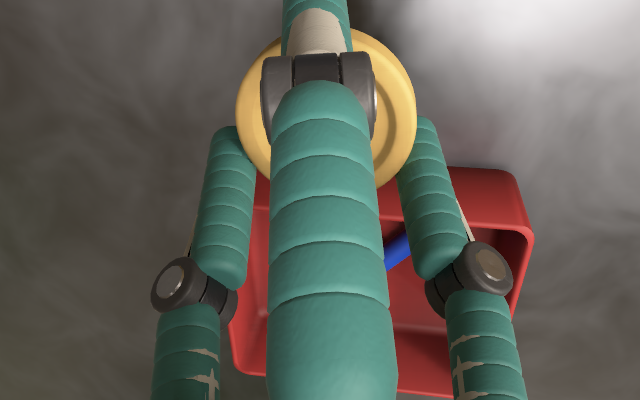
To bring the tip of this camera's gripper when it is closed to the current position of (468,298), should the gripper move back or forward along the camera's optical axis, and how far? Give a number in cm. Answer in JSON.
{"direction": "back", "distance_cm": 2.1}

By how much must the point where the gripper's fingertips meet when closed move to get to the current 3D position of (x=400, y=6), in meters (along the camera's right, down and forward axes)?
(0.031, -0.055, 0.068)

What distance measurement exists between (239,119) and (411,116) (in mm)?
43

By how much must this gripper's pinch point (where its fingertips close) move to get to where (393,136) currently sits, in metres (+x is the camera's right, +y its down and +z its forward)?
(0.018, 0.004, -0.002)

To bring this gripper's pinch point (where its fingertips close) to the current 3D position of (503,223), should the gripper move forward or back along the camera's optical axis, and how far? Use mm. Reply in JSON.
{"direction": "forward", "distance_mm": 64}

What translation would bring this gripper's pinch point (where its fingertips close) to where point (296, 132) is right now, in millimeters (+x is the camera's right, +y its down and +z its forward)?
(-3, 11, -66)

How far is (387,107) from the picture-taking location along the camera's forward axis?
4.96 inches

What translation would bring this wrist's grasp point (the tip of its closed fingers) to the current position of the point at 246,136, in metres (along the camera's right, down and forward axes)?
(-0.020, 0.003, 0.003)

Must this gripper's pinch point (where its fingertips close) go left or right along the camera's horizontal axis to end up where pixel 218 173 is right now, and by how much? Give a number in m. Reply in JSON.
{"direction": "left", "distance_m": 0.027}

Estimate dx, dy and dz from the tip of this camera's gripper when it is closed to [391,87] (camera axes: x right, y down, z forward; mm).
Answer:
(16, -7, -10)

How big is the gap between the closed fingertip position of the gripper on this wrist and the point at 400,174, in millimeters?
25

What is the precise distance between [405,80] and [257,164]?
4.5cm

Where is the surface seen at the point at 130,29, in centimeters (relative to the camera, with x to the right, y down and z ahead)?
(-8.1, -7.3, 22.0)

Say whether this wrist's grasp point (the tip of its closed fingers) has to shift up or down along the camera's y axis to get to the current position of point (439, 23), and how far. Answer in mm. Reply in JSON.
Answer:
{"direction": "up", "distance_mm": 49}

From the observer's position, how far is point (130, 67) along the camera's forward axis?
23.0 cm

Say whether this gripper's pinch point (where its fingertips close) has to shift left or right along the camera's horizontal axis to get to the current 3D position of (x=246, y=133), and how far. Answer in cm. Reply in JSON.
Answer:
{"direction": "left", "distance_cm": 2.0}

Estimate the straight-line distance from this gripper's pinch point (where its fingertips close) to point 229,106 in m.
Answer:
0.113

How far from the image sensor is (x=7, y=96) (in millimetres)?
248

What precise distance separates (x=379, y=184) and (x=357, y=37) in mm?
39

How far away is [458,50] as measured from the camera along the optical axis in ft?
0.673
